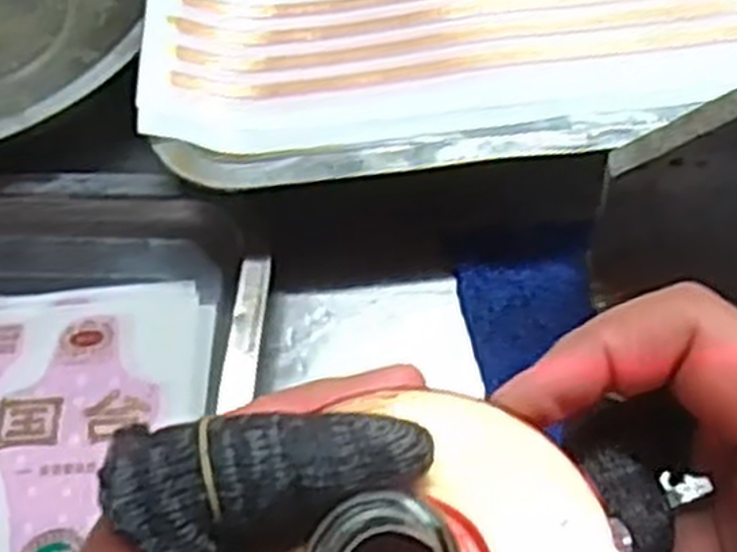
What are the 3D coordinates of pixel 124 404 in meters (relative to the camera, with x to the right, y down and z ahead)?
(-0.088, 0.046, 0.397)

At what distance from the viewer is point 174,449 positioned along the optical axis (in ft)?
0.616

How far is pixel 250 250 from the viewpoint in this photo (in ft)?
1.319

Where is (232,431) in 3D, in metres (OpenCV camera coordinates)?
(-0.023, 0.027, 0.188)

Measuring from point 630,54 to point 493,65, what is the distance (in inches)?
2.11

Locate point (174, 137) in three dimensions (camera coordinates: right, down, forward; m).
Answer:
(-0.068, -0.050, 0.374)

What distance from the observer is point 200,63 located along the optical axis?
39.2cm

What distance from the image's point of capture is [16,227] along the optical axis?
0.426 meters

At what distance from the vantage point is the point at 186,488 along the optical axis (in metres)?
0.184

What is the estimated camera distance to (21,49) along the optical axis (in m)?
0.470

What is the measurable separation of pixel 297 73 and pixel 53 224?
0.115m

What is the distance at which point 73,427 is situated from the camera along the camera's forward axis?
0.395 m

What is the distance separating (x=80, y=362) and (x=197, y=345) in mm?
44

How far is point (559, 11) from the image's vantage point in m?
0.402

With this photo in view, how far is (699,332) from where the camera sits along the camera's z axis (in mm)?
197
